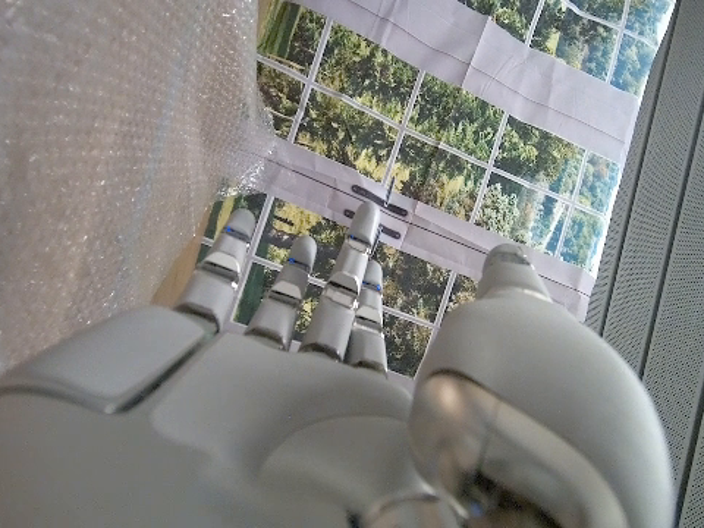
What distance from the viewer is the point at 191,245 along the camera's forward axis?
55.4cm

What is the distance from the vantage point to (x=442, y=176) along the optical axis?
2.171ft

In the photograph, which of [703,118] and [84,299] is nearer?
[84,299]

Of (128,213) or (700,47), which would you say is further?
(700,47)

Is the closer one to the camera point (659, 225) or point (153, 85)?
point (153, 85)

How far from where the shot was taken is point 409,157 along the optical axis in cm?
65.8

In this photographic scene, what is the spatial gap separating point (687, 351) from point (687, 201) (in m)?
0.524

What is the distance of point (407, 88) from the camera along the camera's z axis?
2.149 ft

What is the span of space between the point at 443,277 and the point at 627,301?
113.5 cm

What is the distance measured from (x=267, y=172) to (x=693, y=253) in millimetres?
1472

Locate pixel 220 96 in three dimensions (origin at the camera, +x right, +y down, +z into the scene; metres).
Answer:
(-0.162, -0.193, 0.423)

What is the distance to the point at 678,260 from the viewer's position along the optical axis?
45.31 inches

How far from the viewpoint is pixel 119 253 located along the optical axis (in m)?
0.318

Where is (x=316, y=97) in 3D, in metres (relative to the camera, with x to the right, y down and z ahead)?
(-0.066, -0.291, 0.635)

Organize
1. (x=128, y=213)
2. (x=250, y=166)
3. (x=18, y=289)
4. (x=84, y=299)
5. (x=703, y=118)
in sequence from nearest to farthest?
1. (x=18, y=289)
2. (x=84, y=299)
3. (x=128, y=213)
4. (x=250, y=166)
5. (x=703, y=118)

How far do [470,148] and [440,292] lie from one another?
0.916 feet

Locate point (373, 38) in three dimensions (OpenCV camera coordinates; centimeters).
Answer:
(4.4, -40.1, 64.3)

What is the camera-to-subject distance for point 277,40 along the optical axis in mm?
624

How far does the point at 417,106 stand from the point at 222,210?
1.385ft

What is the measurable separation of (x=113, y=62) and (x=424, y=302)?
566mm

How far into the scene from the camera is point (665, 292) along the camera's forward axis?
1161 mm

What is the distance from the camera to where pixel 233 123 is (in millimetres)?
471

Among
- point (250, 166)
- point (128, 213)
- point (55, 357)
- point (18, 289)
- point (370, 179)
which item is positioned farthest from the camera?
point (370, 179)
